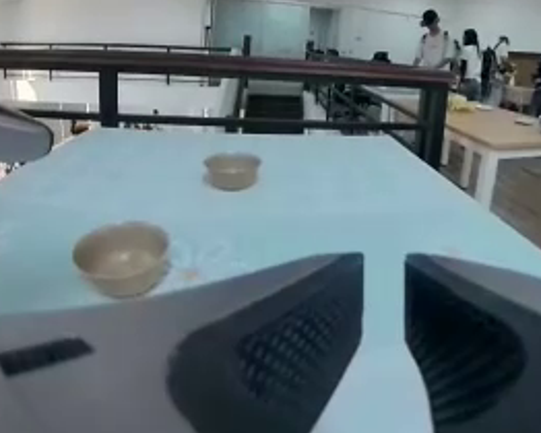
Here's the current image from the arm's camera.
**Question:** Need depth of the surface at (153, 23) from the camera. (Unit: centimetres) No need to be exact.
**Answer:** 534 centimetres.

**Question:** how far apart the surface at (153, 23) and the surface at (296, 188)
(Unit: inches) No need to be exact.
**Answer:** 248 inches.

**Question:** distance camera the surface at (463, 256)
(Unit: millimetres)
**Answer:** 408 millimetres.

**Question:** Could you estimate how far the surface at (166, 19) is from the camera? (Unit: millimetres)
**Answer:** 5299 millimetres.

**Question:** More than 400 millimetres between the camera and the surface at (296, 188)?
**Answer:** Yes.

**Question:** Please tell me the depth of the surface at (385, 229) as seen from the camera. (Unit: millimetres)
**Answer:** 497 millimetres.

